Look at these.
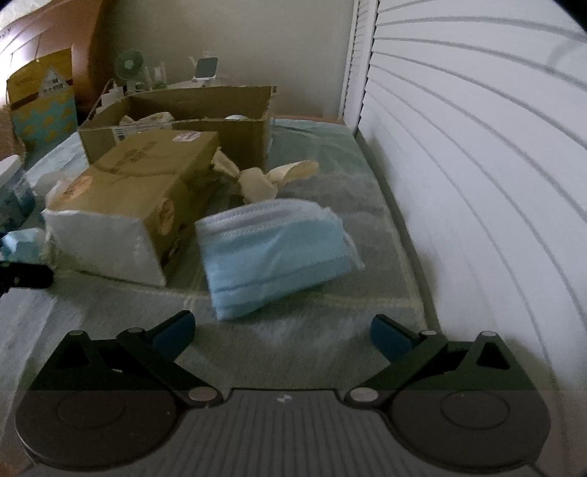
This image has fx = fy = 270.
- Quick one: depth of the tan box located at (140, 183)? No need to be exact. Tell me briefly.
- Somewhere near 15 cm.
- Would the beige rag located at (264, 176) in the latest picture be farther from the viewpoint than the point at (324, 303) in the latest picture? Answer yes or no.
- yes
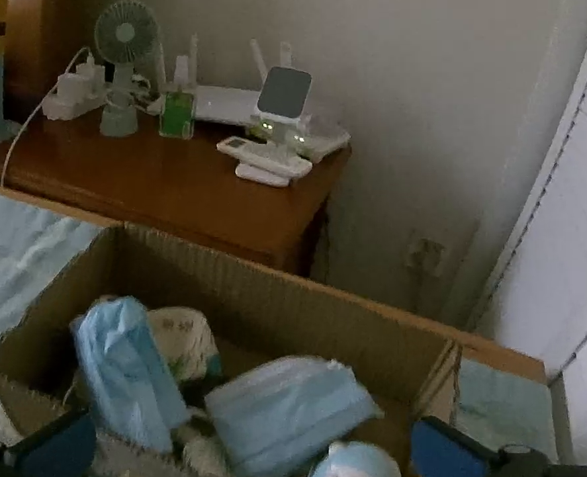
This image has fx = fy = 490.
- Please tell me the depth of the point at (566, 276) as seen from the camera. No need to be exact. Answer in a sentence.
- Its depth is about 53 cm.
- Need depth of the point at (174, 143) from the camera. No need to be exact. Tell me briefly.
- Depth: 72 cm.
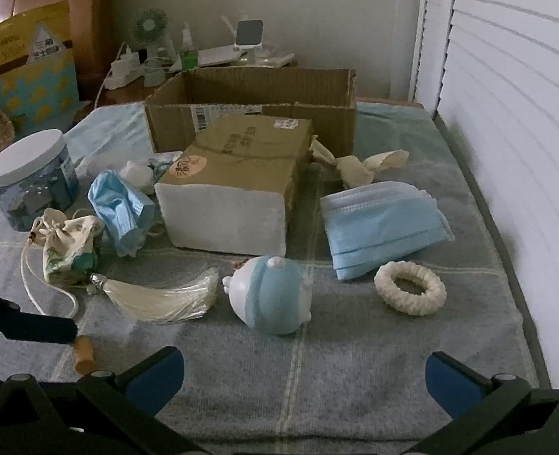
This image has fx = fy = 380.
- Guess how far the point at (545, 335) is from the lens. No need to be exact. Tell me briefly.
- 20 cm from the camera.
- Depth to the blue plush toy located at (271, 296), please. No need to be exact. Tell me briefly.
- Roughly 20 cm from the viewpoint.
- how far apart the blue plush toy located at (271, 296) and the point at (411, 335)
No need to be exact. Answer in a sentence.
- I get 9 cm.
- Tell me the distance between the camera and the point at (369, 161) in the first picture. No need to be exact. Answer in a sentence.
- It's 38 cm away.
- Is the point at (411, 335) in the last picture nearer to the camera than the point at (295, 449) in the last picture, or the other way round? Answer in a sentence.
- The point at (295, 449) in the last picture is the nearer one.
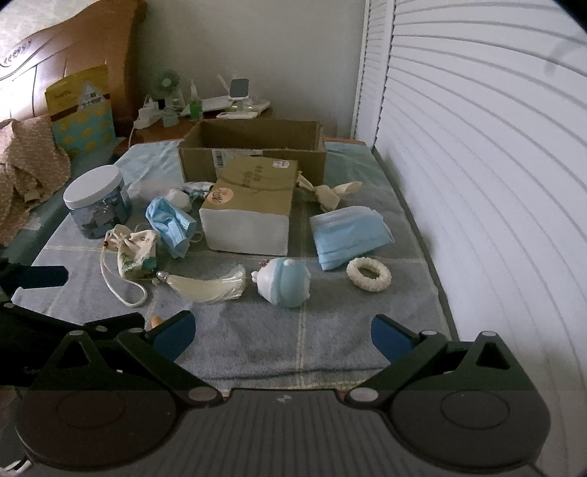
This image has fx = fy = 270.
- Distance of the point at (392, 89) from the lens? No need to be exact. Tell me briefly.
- 45 cm.
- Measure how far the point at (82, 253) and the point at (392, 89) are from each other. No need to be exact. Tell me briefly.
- Somewhere around 61 cm.
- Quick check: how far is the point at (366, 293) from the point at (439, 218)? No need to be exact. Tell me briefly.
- Roughly 15 cm.
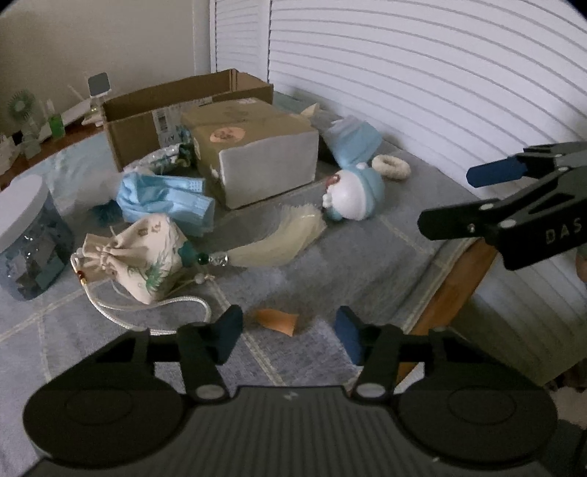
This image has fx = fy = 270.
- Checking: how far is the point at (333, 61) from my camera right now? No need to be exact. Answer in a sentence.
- The camera is 39 cm from the point at (333, 61).
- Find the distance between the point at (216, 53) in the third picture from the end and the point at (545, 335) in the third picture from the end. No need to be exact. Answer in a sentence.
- It's about 98 cm.
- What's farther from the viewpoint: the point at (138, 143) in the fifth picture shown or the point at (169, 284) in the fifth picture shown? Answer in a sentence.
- That would be the point at (138, 143) in the fifth picture shown.
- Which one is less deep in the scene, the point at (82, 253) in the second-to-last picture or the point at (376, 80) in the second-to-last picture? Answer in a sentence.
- The point at (82, 253) in the second-to-last picture is closer.
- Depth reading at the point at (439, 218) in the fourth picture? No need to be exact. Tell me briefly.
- Around 31 cm.
